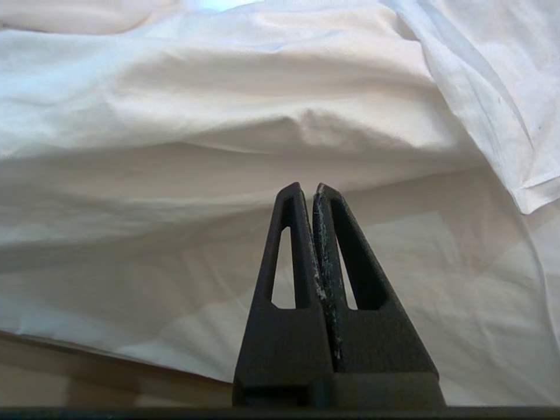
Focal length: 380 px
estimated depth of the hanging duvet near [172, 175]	21.8 cm
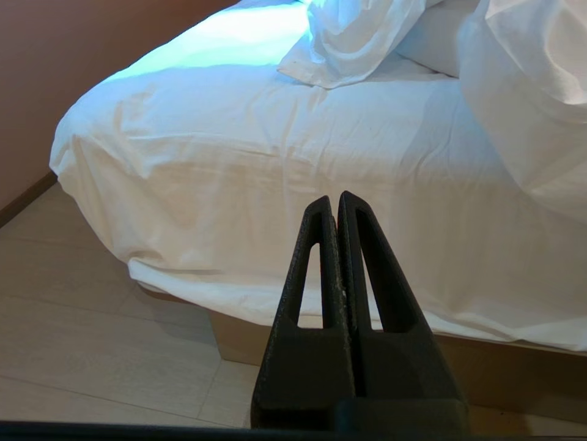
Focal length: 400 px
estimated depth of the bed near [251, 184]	49.9 cm
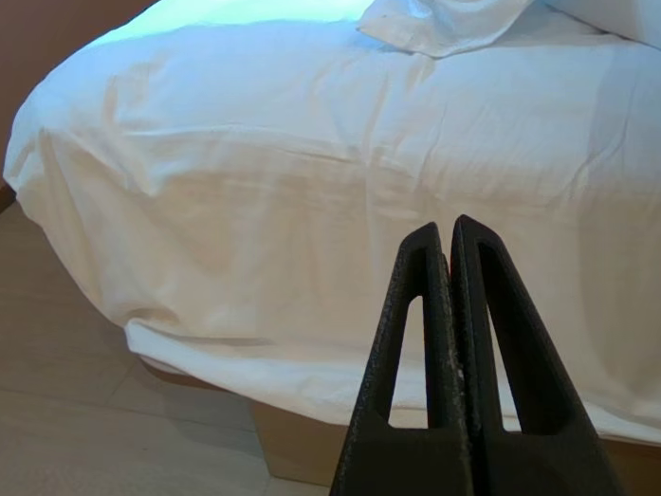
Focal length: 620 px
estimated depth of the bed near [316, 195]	49.9 cm
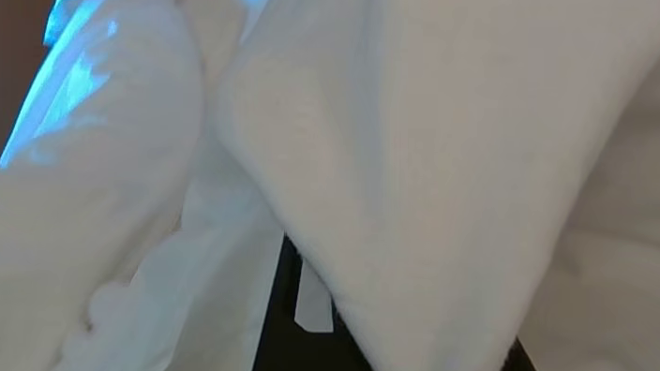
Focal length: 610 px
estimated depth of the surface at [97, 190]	61.1 cm
